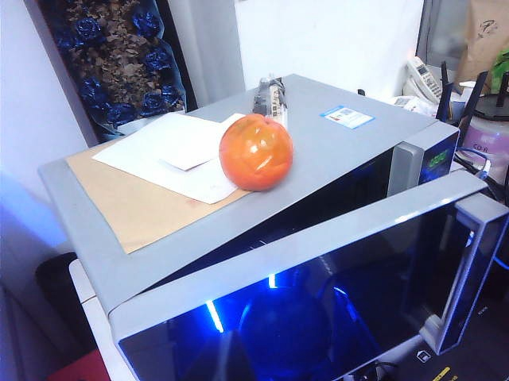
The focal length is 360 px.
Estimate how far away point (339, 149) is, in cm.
44.0
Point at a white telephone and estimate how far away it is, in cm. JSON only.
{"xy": [421, 85], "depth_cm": 103.6}
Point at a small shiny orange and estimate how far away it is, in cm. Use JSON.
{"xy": [255, 147], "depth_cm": 34.3}
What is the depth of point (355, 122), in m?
0.491
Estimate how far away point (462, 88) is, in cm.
91.1
